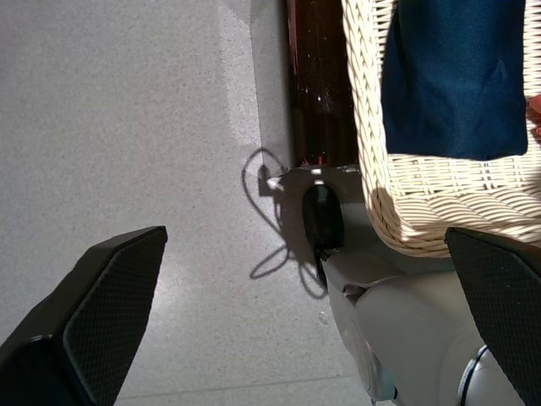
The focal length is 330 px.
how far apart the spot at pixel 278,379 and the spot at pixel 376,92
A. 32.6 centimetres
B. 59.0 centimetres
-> B.
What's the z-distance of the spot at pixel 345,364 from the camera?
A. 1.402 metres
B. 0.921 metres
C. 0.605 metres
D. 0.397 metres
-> C.
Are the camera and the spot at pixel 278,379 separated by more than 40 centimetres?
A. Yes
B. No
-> A.
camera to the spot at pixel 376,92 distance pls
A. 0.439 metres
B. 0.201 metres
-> B.
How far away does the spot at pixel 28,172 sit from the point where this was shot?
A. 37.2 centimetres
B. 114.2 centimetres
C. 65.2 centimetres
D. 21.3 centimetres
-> C.
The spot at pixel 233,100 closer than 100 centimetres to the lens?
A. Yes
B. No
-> A.
